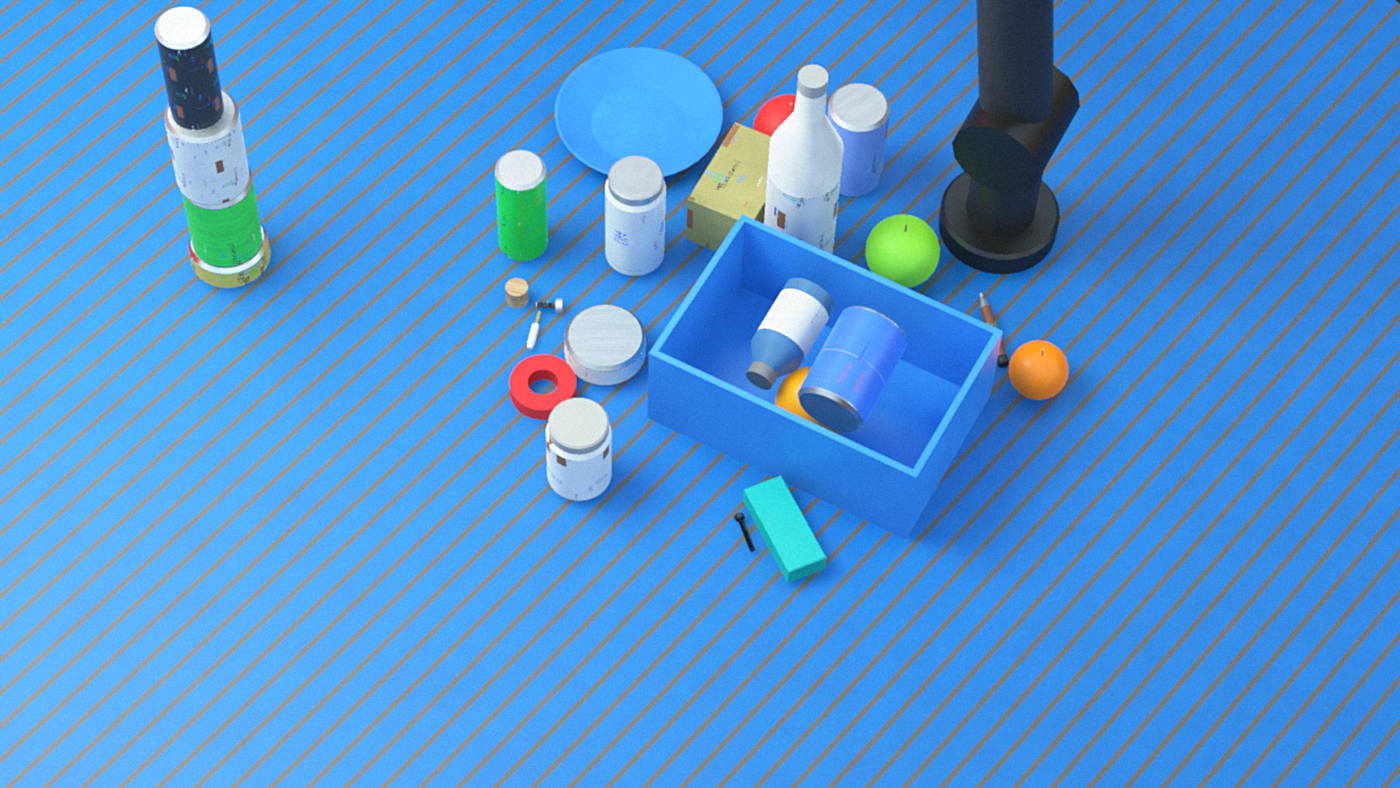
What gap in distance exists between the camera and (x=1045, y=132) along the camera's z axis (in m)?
3.034

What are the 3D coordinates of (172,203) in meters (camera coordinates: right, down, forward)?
(-0.572, -0.207, 3.218)

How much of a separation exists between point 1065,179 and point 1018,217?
13.9 cm

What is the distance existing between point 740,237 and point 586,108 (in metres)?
0.309

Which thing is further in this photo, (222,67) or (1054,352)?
(222,67)

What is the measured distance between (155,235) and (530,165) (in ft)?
1.404

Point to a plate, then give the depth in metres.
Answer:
(638,110), 3.300 metres

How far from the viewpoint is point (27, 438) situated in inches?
120.04

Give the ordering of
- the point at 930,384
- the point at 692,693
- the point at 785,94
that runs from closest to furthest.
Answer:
1. the point at 692,693
2. the point at 930,384
3. the point at 785,94

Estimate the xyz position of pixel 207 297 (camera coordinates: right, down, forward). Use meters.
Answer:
(-0.523, -0.103, 3.151)

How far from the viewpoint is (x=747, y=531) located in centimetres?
300.4

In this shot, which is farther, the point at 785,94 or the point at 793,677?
the point at 785,94

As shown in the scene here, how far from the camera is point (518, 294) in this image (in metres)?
3.136

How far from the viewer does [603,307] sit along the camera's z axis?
311.5 centimetres

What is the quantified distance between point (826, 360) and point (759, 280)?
217 mm

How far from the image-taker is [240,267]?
10.277 ft

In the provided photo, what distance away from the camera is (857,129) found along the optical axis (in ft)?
10.323

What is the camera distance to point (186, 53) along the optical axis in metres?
2.847

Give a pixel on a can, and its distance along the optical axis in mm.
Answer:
(210, 157), 2968 mm
